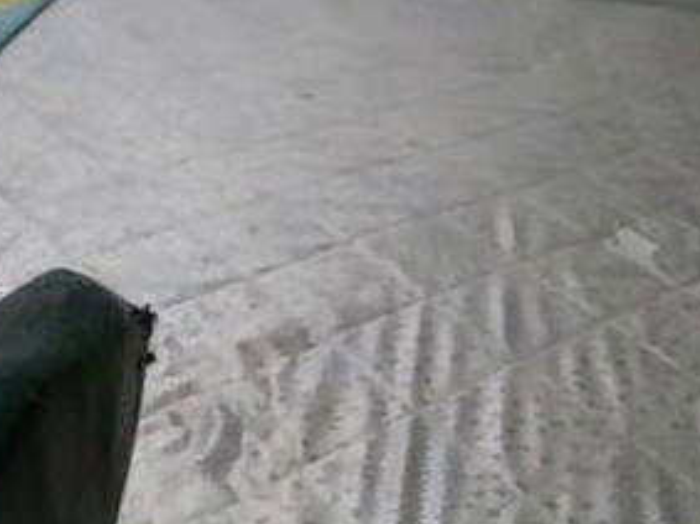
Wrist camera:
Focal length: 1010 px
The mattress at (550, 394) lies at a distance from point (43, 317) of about 60.9 centimeters.
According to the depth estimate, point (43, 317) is 8.5 centimeters from the camera.
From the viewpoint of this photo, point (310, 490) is 58.4 centimeters away.
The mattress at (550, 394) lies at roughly 66.7 centimeters from the camera.
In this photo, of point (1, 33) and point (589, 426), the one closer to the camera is point (589, 426).
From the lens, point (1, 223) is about 80.6 centimeters away.
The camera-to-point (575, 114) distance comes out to 103.7 centimeters.
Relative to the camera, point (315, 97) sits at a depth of 102.8 centimeters.
